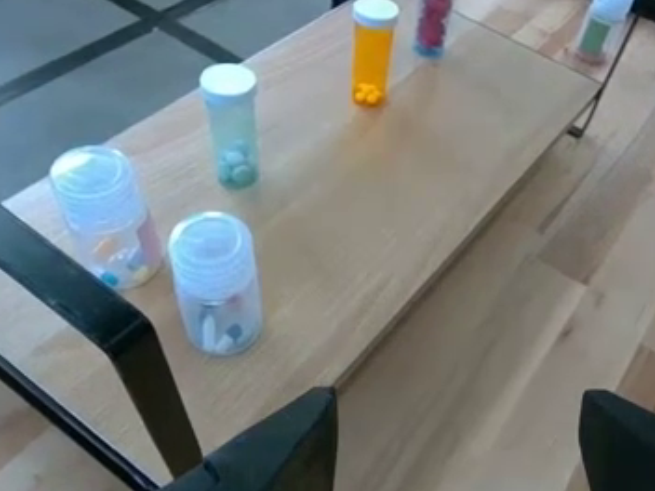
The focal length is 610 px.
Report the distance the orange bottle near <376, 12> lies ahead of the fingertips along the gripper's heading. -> 11.4 in in the pointing direction.
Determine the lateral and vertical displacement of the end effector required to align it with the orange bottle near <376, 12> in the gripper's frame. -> It's 1.3 in left and 4.0 in up in the gripper's frame.
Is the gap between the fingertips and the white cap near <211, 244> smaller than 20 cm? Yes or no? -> yes
